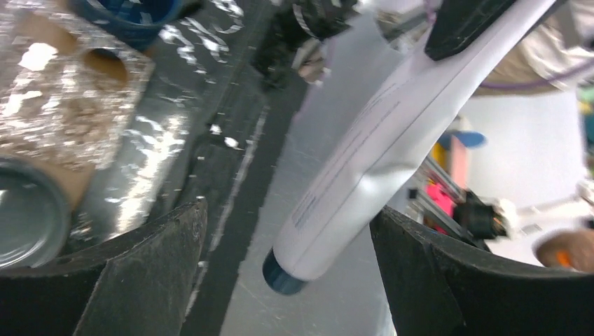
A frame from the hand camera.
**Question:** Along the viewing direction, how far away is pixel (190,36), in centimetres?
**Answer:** Approximately 40.5 cm.

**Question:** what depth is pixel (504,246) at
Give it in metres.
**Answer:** Depth: 1.109 m.

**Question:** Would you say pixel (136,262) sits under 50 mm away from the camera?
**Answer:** no

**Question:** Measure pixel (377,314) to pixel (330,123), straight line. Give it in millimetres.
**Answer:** About 401 mm.

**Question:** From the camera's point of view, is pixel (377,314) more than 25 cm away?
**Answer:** yes

